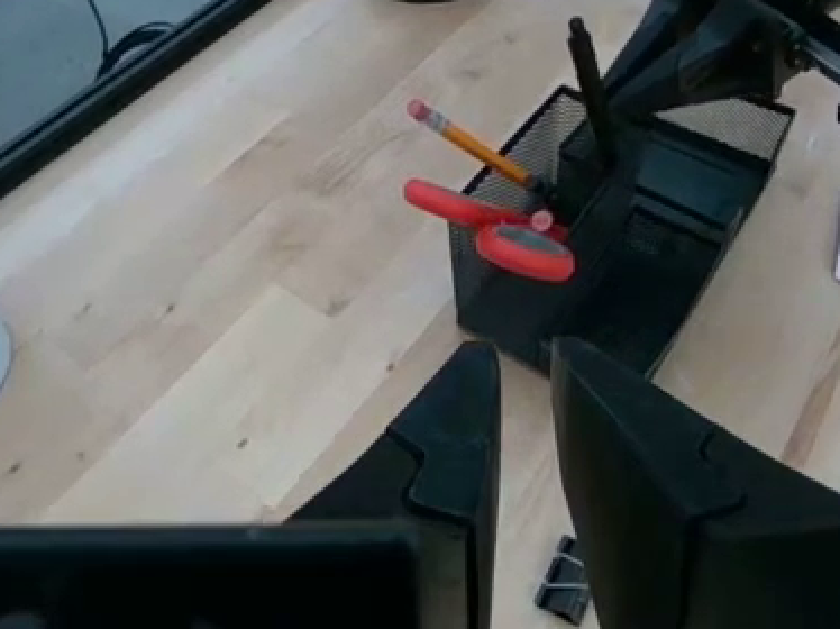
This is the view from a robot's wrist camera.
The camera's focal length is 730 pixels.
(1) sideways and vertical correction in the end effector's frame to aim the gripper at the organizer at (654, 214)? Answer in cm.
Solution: right: 10.4 cm / down: 7.3 cm
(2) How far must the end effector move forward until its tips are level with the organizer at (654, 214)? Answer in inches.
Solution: 11.4 in
